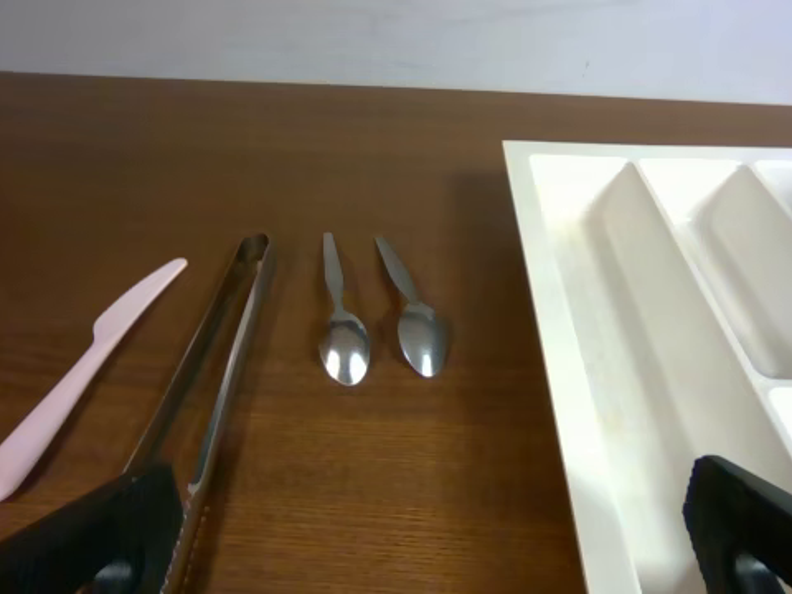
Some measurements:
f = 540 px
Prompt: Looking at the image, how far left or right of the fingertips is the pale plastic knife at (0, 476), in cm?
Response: left by 19.5 cm

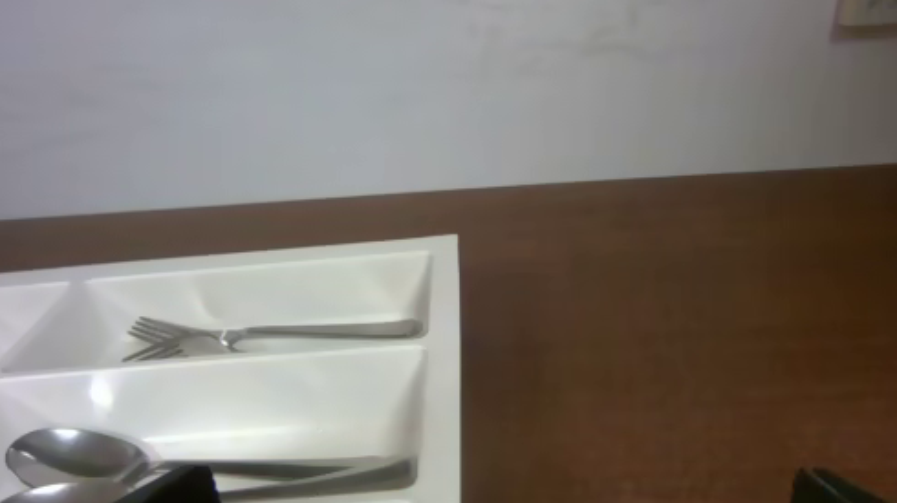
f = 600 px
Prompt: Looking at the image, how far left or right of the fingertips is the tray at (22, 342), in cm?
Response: left by 28.9 cm

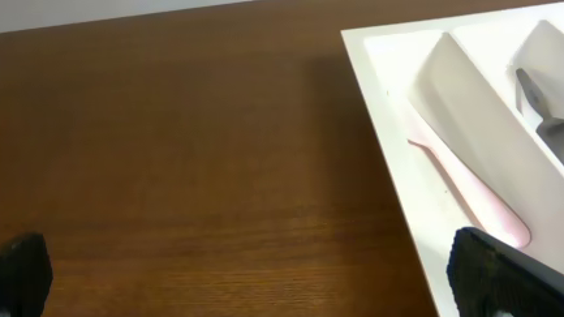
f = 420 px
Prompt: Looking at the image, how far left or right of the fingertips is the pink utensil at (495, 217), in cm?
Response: right by 15.7 cm

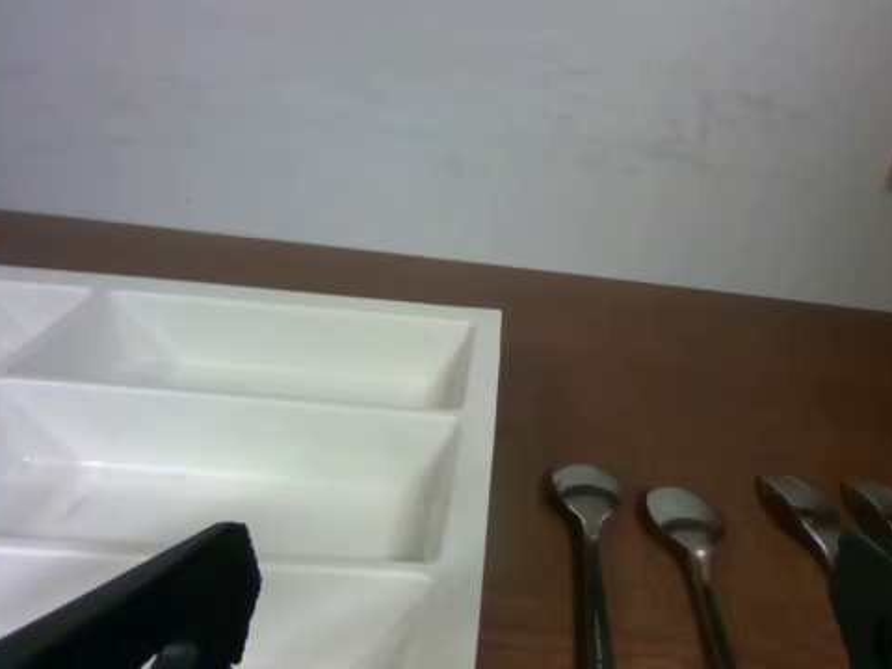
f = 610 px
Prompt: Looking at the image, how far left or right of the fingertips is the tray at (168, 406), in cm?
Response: left by 19.5 cm

